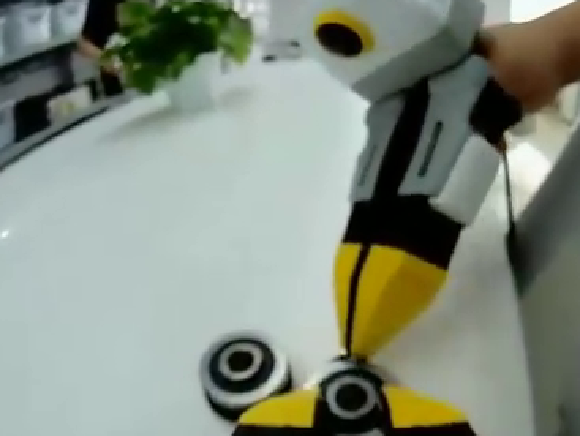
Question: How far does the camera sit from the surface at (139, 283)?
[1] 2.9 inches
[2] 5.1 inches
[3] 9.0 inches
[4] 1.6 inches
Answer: 3

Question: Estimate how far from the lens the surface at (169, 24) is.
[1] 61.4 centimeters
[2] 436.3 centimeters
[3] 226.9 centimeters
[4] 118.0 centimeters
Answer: 1

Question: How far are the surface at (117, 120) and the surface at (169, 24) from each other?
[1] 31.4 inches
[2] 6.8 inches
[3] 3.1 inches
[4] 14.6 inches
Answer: 4

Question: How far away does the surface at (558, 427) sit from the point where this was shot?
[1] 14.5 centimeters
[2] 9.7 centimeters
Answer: 2

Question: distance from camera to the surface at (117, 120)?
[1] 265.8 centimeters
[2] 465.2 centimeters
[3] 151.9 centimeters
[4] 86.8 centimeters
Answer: 4

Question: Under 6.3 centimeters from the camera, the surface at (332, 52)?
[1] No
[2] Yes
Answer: 1

